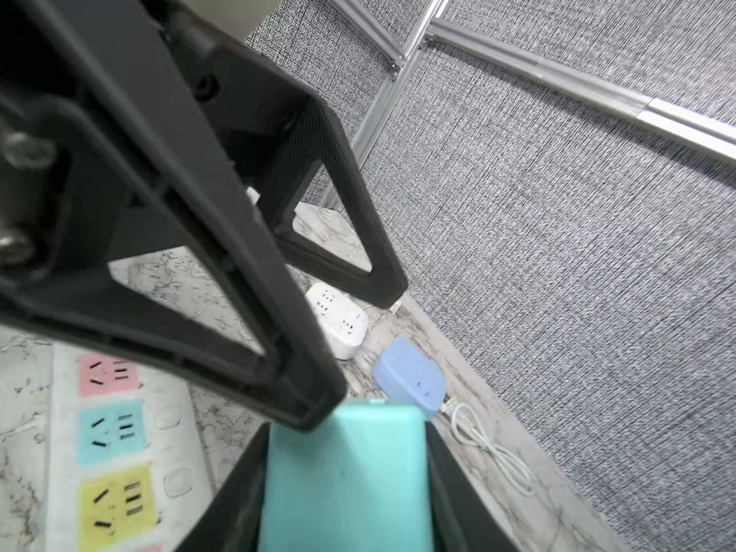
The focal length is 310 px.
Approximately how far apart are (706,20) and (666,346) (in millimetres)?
443

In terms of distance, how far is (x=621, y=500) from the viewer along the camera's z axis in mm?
513

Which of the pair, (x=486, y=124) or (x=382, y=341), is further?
(x=486, y=124)

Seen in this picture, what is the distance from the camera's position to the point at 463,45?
2.170 ft

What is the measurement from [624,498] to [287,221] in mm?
662

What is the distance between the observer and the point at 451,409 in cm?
45.5

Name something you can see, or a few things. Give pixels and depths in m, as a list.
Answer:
- white power strip (112,431): 0.189 m
- teal plug (347,477): 0.074 m

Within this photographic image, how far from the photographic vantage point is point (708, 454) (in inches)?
18.37

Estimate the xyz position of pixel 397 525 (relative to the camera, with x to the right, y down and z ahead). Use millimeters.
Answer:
(6, 52, 71)

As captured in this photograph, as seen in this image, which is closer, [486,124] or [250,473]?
[250,473]

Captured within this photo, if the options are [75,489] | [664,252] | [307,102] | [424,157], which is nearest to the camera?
[307,102]

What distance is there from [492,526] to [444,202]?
69.9 centimetres

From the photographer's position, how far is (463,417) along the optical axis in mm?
457

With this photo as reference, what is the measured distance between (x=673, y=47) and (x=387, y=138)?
53.1 cm

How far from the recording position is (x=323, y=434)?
0.254 ft

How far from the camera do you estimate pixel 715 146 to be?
43.7 cm

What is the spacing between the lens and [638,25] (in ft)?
1.662

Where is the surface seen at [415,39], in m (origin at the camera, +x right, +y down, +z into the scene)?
(0.111, -0.531, 0.730)
